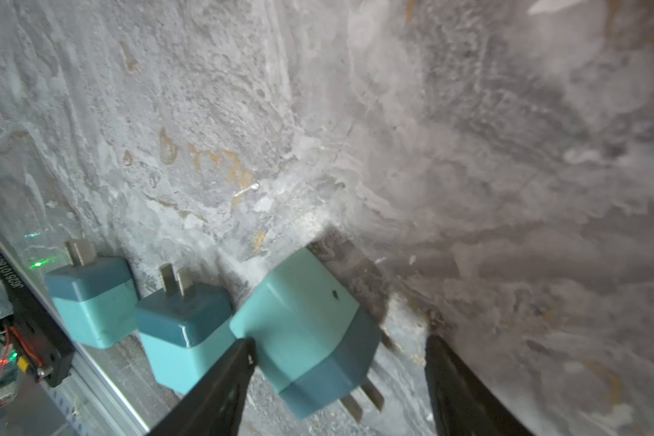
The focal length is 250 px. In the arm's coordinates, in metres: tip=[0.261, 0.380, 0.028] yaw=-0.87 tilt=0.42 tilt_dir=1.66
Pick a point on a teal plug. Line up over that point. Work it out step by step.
Teal plug: pixel (303, 311)
Spot straight below the gripper: (344, 353)
Gap right in the image ≈ -0.011 m
Gap up in the image ≈ 0.021 m
Image right, in the arm's axes = (cos(yaw), sin(yaw)) = (cos(-0.87), sin(-0.87)) = (0.645, -0.764)
Image up, in the arm's axes = (-sin(yaw), cos(yaw)) = (0.764, 0.645)
Move = gap right * image right + gap up * image up = -0.011 * (0.645, -0.764) + 0.021 * (0.764, 0.645) = (0.009, 0.022) m
Goal = tip + move = (0.261, 0.380) + (0.009, 0.022) = (0.270, 0.402) m
Distance to move = sqrt(0.009^2 + 0.022^2) = 0.024 m
Lined up before moving (within 0.02 m)? 0.024 >= 0.02, so no
